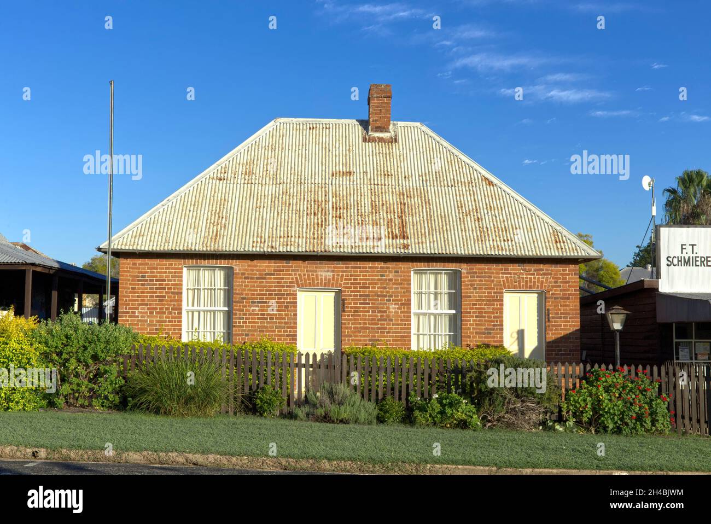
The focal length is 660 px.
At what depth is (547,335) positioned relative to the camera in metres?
15.8

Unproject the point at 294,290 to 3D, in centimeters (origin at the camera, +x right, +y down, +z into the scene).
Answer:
(-144, 67, 1564)

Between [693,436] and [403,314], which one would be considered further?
[403,314]

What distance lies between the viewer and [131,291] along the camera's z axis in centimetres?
1545

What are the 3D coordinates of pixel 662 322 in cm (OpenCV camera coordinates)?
(716, 142, 1545)

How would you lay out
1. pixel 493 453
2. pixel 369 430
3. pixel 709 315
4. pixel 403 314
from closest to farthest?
pixel 493 453 < pixel 369 430 < pixel 709 315 < pixel 403 314

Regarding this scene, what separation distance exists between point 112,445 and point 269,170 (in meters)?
9.73

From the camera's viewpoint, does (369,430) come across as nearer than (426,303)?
Yes

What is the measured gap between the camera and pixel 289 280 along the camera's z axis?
1565 centimetres

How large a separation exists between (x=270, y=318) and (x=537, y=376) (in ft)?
20.8

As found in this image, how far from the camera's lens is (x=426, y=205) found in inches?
665

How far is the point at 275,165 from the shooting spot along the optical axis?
17719mm

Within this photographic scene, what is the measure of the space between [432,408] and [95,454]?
6.00 metres

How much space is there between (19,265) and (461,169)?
40.8 ft

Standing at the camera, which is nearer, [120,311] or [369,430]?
[369,430]

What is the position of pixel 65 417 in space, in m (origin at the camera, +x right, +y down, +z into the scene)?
(-5.15, 2.76, 11.79)

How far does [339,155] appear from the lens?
18.2 m

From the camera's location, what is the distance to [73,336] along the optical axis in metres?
13.2

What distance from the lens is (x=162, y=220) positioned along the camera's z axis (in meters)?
16.1

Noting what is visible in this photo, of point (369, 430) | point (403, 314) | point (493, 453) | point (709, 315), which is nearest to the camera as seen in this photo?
point (493, 453)

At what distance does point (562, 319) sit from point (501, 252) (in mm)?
2176

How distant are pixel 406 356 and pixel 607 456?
554 cm

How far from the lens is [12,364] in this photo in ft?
42.1
